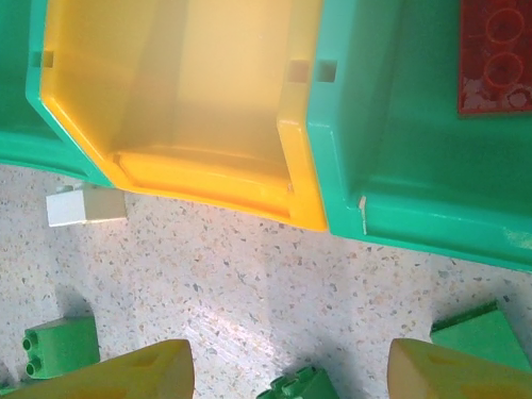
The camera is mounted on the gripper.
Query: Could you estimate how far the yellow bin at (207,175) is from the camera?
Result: It's about 18.8 centimetres away.
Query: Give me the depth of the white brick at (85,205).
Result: It's roughly 24.1 centimetres from the lens.
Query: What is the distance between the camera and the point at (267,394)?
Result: It's roughly 20.0 centimetres from the lens.
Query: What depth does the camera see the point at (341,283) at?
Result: That's 20.8 centimetres.
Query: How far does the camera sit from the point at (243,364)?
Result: 23.4 centimetres or so.
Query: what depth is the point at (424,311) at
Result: Looks like 19.1 centimetres.
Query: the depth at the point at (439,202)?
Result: 14.6 centimetres, roughly.
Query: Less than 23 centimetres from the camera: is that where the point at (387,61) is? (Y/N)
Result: Y
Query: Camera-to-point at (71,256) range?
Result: Maybe 29.2 centimetres.
